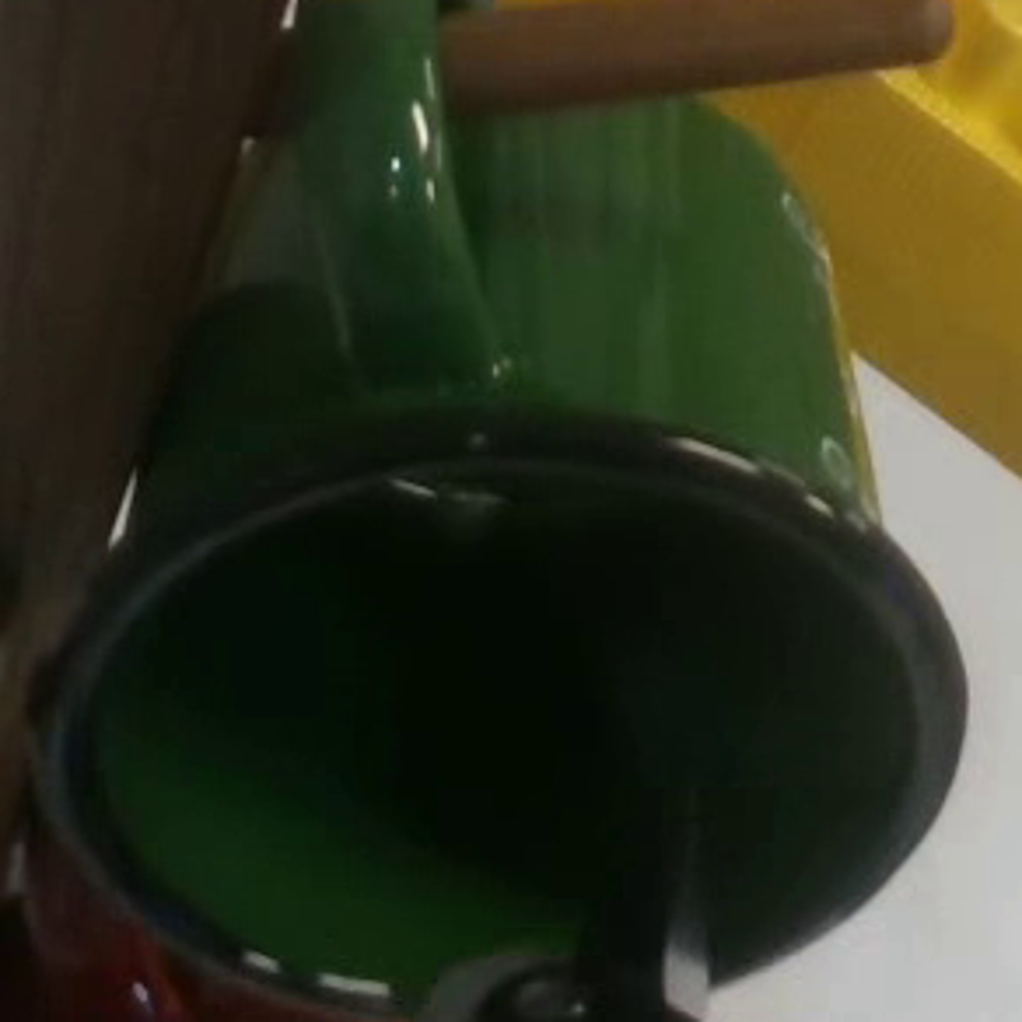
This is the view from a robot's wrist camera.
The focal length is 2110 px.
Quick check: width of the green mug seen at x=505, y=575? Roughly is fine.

approx. 8 centimeters

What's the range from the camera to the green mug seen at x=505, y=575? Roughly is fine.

approx. 27 centimeters

